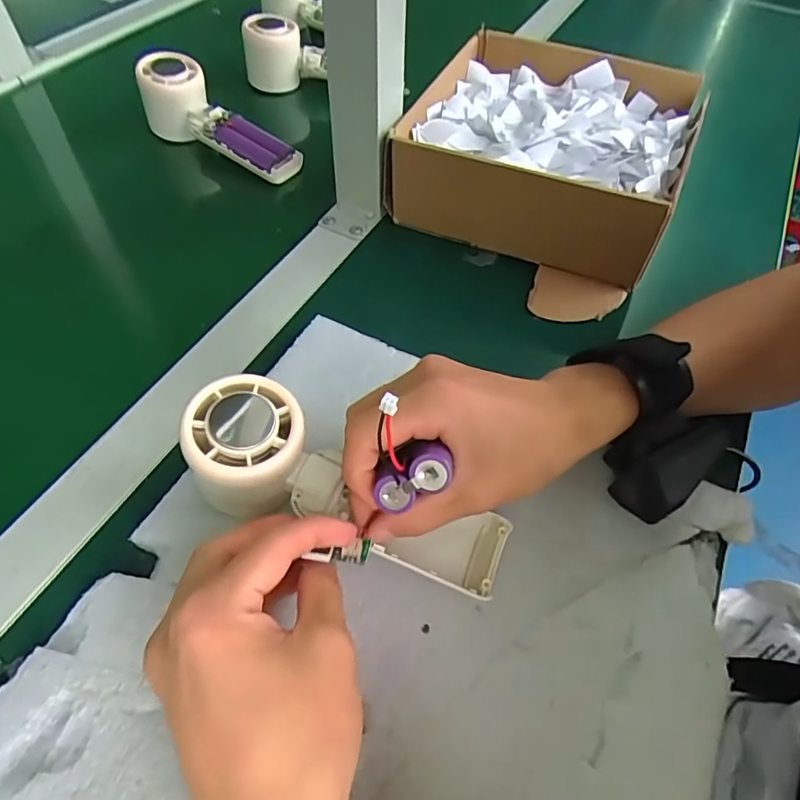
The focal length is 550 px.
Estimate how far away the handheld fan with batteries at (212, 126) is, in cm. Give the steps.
Edge pixels: (136, 61), (280, 185)
Real size: about 17.2 cm
Size in pixels = sqrt((280 - 136)^2 + (185 - 61)^2) = 190 px
Depth = focal length * real size / size in pixels = 550 * 17.2 / 190 = 49.8 cm
